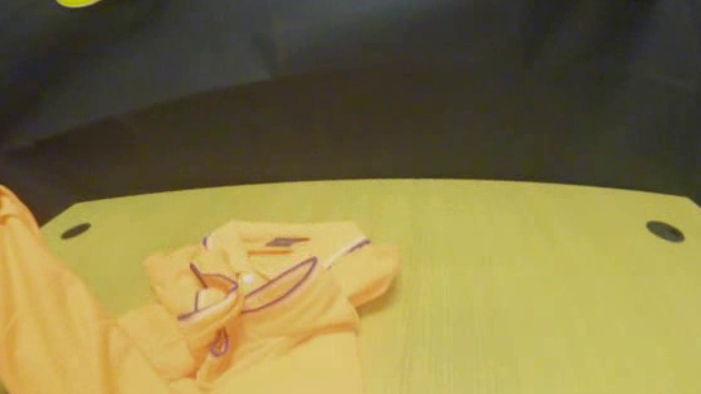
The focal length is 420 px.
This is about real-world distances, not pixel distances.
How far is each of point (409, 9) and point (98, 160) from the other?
2.015 ft

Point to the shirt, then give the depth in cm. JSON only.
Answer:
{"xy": [165, 388], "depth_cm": 20.4}

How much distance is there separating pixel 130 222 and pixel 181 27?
367 millimetres

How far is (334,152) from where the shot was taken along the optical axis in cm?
60.3

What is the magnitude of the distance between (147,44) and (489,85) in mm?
524

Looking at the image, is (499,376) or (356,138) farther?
(356,138)

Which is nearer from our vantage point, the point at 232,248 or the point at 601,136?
the point at 232,248

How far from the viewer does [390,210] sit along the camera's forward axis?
0.49 meters

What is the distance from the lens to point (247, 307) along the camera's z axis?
0.859ft

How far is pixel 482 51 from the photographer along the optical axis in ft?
1.64

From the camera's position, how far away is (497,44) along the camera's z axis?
492 mm

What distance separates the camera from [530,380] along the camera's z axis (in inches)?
8.63

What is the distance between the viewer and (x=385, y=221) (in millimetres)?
466

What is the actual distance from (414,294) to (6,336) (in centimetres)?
30.2

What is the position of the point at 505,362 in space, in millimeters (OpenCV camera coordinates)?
(109, 118, 237)

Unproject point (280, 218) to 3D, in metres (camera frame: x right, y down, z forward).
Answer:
(-0.088, 0.030, 0.505)

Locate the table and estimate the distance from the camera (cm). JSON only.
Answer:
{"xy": [595, 362], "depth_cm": 22.4}

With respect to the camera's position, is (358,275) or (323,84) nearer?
(358,275)

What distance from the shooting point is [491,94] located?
523 millimetres
